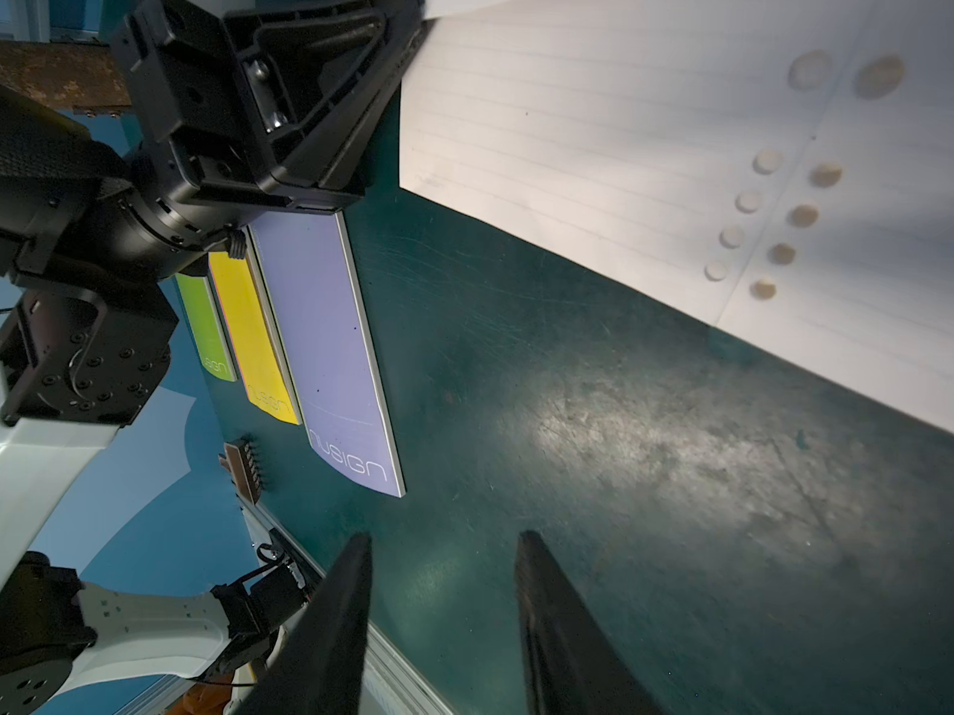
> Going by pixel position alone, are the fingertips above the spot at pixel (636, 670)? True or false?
true
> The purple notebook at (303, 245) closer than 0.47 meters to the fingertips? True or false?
true
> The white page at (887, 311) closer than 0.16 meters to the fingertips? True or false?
true
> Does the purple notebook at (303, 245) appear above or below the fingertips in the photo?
above
